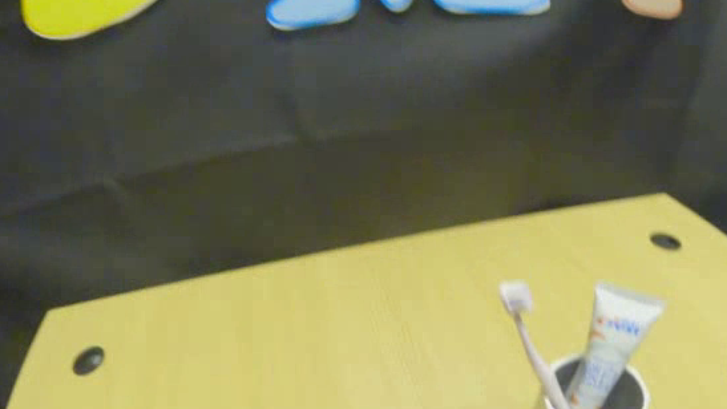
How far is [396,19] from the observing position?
22.07 inches

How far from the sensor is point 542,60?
0.597 m

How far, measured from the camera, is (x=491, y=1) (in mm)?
561

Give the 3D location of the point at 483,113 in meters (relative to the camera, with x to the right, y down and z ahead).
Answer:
(0.185, -0.171, 0.644)

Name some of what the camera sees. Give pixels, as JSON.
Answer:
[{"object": "light wooden table", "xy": [263, 375]}, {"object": "black cloth wall", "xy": [316, 122]}]

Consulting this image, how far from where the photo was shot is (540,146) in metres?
0.676

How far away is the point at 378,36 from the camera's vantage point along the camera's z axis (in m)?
0.570

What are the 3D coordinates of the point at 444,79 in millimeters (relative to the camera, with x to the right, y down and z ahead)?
(117, -222, 613)

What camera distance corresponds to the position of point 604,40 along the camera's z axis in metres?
0.589

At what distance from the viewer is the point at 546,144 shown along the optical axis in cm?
67.4

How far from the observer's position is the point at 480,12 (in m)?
0.563
